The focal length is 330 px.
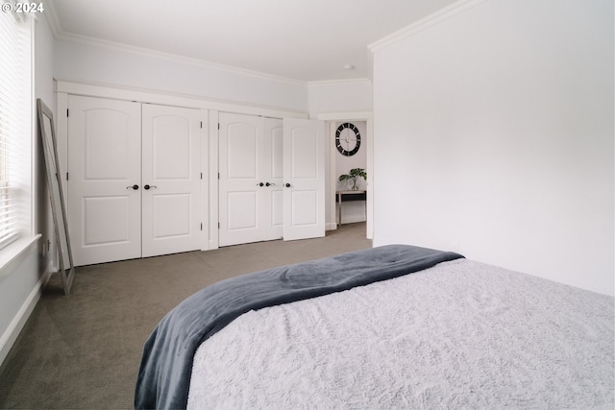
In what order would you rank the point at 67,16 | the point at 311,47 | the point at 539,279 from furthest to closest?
the point at 311,47 > the point at 67,16 > the point at 539,279

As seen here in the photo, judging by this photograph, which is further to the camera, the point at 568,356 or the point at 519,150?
the point at 519,150

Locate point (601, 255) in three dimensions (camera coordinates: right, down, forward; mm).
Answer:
(1877, 326, 2094)

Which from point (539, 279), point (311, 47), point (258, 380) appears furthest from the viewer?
point (311, 47)

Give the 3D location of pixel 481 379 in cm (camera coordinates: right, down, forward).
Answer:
(37, 37, 69)

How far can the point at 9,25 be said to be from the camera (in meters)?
2.12

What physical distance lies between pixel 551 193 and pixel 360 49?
8.63 feet

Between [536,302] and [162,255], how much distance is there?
12.9 feet

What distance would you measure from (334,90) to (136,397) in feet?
15.7

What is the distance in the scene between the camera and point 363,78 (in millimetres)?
5004

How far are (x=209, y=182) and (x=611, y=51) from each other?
4.03 metres

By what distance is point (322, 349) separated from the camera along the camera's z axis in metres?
0.81

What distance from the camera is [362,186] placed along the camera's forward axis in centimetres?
731

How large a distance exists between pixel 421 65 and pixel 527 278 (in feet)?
8.46

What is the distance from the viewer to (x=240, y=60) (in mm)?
4250

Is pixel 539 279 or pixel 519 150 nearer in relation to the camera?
pixel 539 279

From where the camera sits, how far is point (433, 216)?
10.5 ft

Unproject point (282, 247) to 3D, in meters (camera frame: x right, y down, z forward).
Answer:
(-0.34, 0.59, 4.58)

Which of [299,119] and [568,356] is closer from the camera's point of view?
[568,356]

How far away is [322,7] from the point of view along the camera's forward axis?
2.95 meters

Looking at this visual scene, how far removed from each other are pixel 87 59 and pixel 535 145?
440 centimetres

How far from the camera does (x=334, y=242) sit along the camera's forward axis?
496cm

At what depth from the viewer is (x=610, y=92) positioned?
6.63ft
